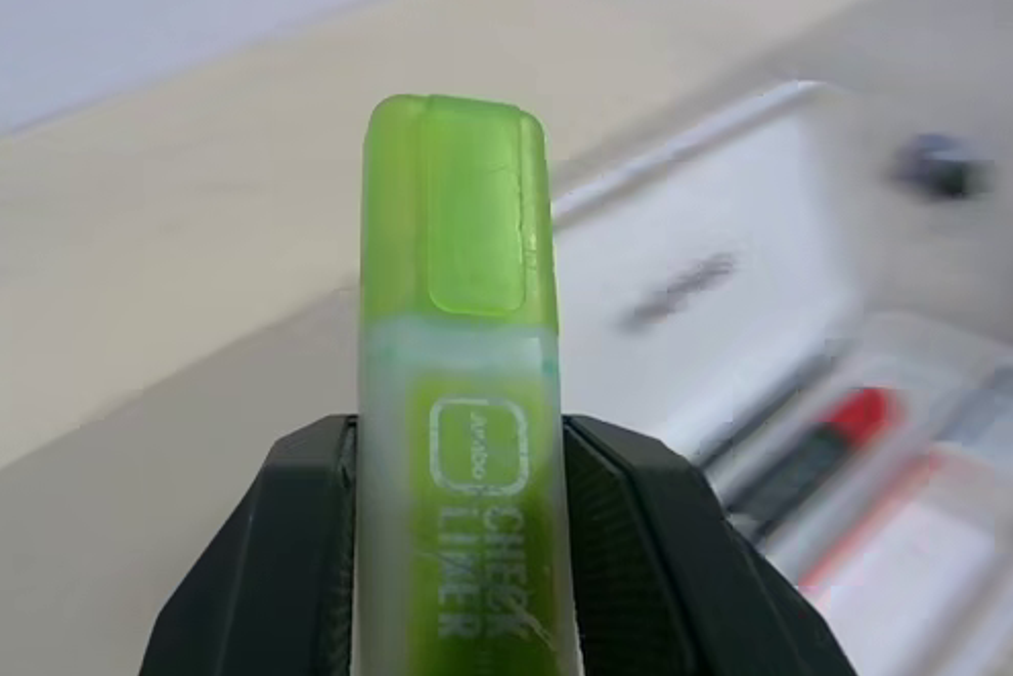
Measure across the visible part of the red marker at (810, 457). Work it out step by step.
Real span: about 1.5 cm
Endpoints: (795, 440), (829, 478)
Apparent span = sqrt((829 - 795)^2 + (478 - 440)^2) = 51 px
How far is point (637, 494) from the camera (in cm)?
7.9
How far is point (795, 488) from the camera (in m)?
0.246
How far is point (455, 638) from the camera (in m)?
0.085
